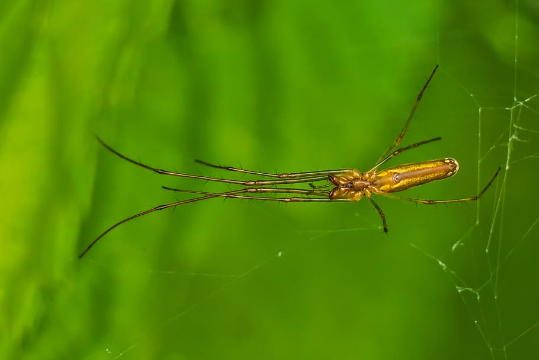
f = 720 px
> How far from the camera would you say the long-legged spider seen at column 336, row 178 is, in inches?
2.2 in.
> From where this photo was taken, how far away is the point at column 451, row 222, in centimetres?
5.9 cm.
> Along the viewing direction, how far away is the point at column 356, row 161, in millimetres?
60 mm.
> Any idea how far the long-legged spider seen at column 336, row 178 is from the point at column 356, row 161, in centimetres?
0.5 cm.
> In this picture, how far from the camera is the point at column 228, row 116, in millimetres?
59 mm.
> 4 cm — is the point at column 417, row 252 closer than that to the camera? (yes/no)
No.
